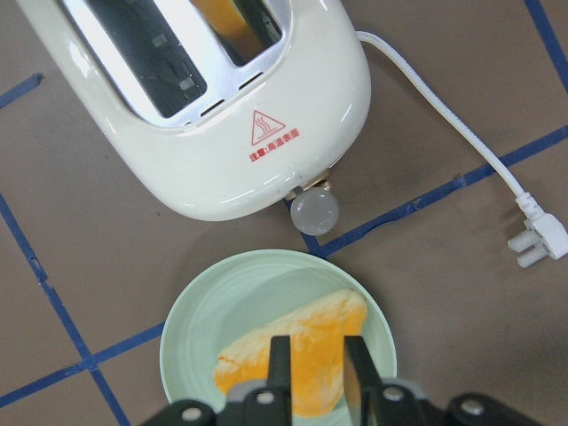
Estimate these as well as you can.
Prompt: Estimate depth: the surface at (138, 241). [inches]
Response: 14.3 inches

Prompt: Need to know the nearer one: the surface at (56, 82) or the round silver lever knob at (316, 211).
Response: The round silver lever knob at (316, 211)

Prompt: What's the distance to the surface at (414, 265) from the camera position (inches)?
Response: 13.6 inches

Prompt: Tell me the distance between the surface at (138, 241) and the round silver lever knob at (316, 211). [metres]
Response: 0.219 metres

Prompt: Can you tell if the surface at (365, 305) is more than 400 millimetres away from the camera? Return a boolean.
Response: False

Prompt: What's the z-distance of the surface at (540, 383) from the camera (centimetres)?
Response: 34.7 centimetres

